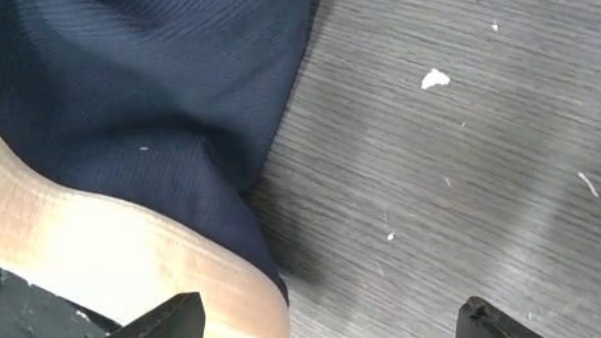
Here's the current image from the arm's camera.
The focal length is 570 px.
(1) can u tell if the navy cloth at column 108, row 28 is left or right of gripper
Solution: left
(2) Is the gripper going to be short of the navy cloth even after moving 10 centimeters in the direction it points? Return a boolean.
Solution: False
